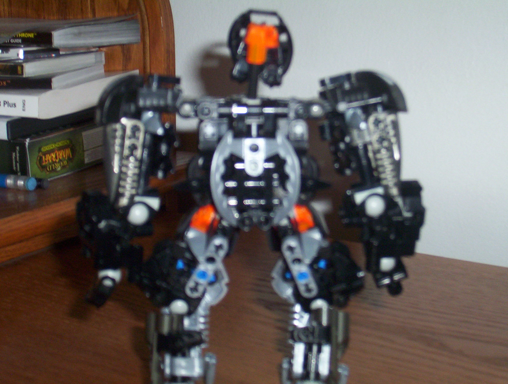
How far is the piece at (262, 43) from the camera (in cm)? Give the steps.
Opposite edges: (261, 24), (261, 64)
Actual size ≈ 1.9 cm
Apparent size = 64 − 24 = 40 px
Focal length ≈ 1190 px
Distance from the camera = focal length × actual size ÷ apparent size = 1190 × 1.9 ÷ 40 = 56.5 cm
